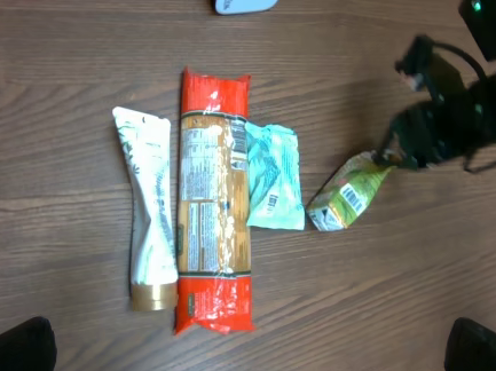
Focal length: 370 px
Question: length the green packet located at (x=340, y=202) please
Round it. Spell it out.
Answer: Eleven centimetres.

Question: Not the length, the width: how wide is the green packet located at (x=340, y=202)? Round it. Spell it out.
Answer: Six centimetres.

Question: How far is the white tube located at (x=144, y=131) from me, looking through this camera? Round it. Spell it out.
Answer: Forty centimetres.

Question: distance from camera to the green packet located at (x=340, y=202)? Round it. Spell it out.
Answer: Forty-five centimetres.

